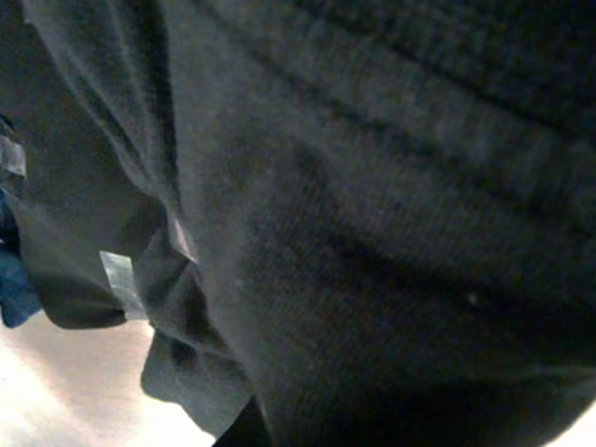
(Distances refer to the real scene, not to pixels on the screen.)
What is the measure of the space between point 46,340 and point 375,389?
0.293 meters

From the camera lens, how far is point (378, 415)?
0.065 m

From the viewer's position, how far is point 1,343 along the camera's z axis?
0.301 metres

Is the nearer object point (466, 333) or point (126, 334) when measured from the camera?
point (466, 333)

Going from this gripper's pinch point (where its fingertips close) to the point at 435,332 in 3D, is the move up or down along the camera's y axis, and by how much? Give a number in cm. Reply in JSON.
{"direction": "up", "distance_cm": 1.7}

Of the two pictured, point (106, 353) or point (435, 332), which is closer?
point (435, 332)

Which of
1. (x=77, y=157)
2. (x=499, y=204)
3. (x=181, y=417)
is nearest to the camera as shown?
(x=499, y=204)

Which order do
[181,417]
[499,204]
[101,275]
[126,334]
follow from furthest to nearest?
1. [181,417]
2. [126,334]
3. [101,275]
4. [499,204]

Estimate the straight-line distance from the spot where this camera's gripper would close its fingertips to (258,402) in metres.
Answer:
0.025

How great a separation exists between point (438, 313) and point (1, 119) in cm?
15.7

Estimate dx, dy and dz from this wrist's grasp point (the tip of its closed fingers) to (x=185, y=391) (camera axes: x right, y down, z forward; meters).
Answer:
(-0.049, 0.027, 0.057)

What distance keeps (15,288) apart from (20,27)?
0.410 ft

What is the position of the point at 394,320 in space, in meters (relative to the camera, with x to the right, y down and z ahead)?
(0.016, 0.016, 0.066)

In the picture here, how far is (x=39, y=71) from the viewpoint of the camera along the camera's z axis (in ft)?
0.441

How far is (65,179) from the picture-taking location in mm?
146

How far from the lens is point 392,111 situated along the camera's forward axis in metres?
0.063

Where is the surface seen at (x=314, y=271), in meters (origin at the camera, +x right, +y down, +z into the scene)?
(0.003, 0.009, 0.072)

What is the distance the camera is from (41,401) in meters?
0.314

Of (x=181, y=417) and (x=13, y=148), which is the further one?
(x=181, y=417)

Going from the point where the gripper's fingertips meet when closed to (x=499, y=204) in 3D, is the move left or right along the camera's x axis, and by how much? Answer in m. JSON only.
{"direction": "right", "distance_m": 0.023}

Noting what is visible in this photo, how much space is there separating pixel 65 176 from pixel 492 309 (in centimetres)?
14.2

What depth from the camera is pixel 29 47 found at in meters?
0.133

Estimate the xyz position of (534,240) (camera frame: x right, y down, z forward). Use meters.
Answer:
(0.036, 0.003, 0.059)

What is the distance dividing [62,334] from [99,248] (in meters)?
0.161

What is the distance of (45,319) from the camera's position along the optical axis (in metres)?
0.281

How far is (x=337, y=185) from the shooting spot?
6.9cm
